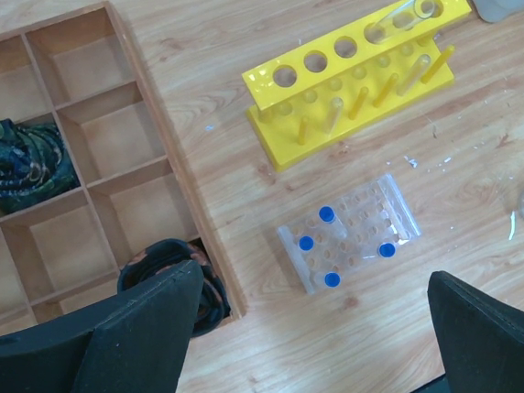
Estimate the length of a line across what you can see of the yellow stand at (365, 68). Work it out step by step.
True size ≈ 23.7 cm
Edges: (253, 127), (434, 33)
Size in pixels = √((434 - 253)² + (127 - 33)²) = 204 px
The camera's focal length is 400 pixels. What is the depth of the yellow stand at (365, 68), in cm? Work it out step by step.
Distance = focal length · true size / size in pixels = 400 · 23.7 / 204 = 46.5 cm
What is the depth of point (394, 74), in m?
0.38
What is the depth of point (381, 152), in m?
0.45
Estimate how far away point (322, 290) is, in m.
0.43
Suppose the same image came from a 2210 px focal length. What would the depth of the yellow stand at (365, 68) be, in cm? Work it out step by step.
Distance = focal length · true size / size in pixels = 2210 · 23.7 / 204 = 256.8 cm
